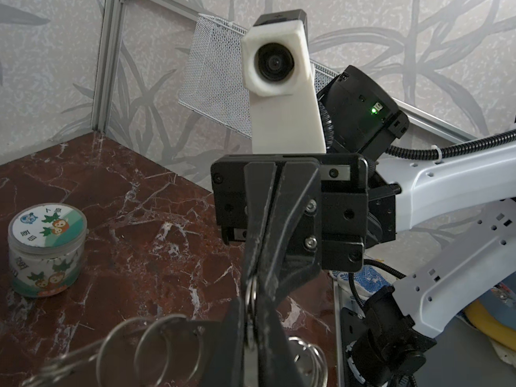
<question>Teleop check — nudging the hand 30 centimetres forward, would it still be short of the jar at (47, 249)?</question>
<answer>No.</answer>
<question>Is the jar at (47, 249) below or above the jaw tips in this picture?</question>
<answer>Above.</answer>
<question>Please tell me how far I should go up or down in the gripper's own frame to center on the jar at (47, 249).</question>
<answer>Down by 15.0 centimetres.</answer>
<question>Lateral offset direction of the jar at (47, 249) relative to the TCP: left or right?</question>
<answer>left</answer>
